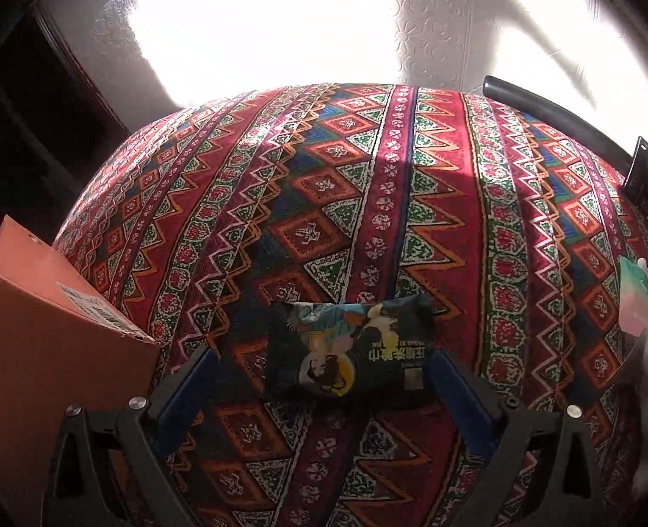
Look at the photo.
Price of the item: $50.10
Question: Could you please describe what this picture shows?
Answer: A dark printed packet lies on a colourful patterned cloth between two black gripper fingers, with an orange box at the left.

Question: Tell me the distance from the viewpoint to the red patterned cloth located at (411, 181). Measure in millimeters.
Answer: Approximately 145 mm.

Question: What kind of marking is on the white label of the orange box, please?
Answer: A barcode

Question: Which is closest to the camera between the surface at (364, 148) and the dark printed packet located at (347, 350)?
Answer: Should be the dark printed packet located at (347, 350).

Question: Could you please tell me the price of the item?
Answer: $50.10

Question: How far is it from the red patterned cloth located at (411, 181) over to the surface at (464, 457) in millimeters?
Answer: Just about 149 mm.

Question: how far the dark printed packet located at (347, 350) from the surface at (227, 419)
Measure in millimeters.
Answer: Roughly 68 mm.

